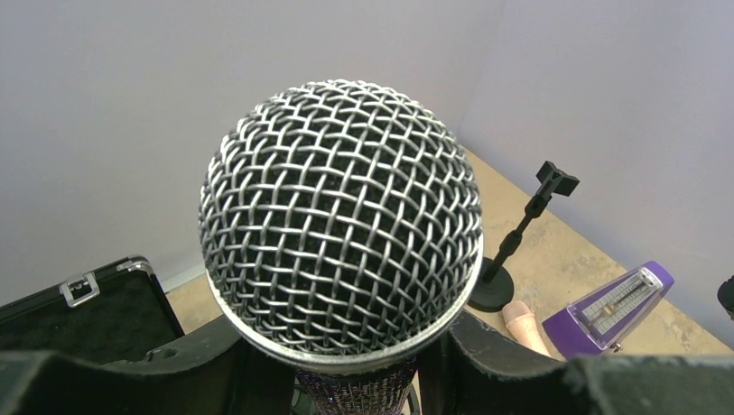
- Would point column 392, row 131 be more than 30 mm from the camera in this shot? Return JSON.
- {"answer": true}
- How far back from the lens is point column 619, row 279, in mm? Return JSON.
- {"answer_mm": 535}
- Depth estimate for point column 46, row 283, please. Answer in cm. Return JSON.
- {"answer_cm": 50.3}
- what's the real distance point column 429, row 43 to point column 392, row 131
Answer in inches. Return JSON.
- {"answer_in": 27.1}
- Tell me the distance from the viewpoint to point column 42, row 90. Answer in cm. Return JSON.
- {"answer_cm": 37.4}
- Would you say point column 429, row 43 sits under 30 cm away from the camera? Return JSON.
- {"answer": false}
